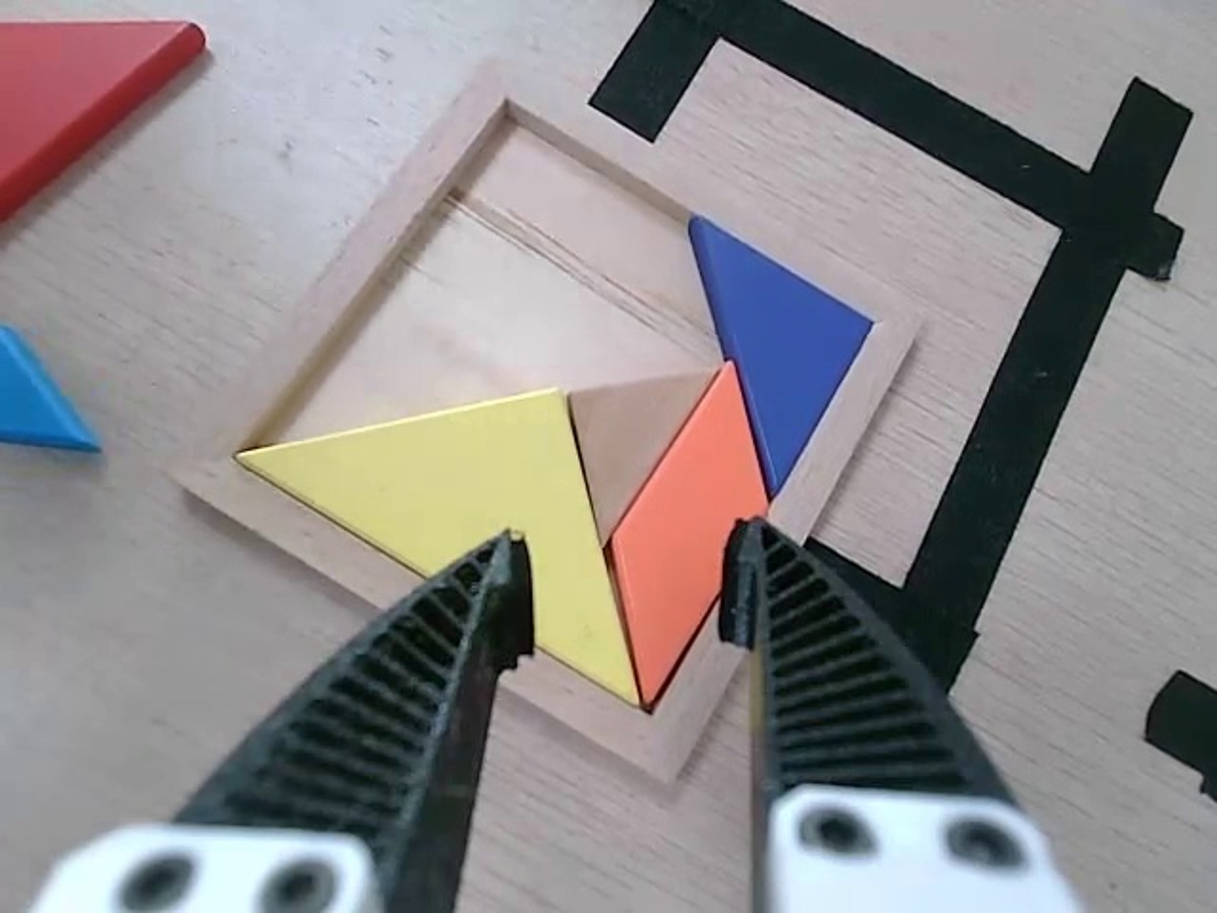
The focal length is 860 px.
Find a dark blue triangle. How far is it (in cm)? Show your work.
Position in the image: (792, 341)
Opposite edges: (729, 357), (859, 315)
Span in pixels = sqrt((859 - 729)**2 + (357 - 315)**2) = 137 px
Actual span ~ 3.3 cm
Distance = focal length * actual span / span in pixels = 860 * 3.3 / 137 = 20.7 cm
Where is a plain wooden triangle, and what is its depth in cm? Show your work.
Position in the image: (628, 423)
Opposite edges: (569, 400), (658, 458)
Span in pixels = sqrt((658 - 569)**2 + (458 - 400)**2) = 106 px
Actual span ~ 2.3 cm
Distance = focal length * actual span / span in pixels = 860 * 2.3 / 106 = 18.7 cm
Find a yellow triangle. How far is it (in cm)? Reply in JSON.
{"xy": [424, 485], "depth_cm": 18.1}
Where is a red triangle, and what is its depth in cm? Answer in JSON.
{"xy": [73, 77], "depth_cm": 19.6}
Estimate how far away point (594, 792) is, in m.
0.178
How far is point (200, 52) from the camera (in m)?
0.206
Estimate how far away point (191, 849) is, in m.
0.075
